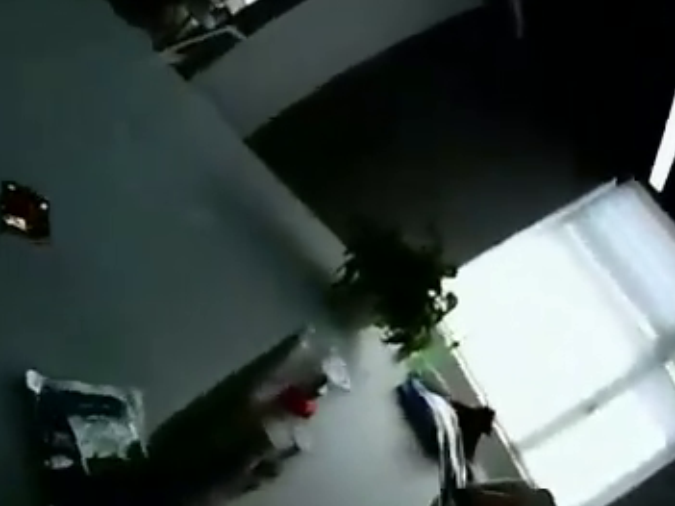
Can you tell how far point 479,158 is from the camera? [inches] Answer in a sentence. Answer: The camera is separated from point 479,158 by 114.2 inches.
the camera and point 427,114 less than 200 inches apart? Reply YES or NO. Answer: YES
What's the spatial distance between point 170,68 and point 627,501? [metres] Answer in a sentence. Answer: The direct distance between point 170,68 and point 627,501 works out to 2.908 metres.
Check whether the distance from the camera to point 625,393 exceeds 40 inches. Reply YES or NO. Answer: YES
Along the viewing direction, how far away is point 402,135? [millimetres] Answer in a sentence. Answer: Point 402,135 has a depth from the camera of 3209 millimetres.
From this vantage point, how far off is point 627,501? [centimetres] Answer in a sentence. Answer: Point 627,501 is at a depth of 156.5 centimetres.
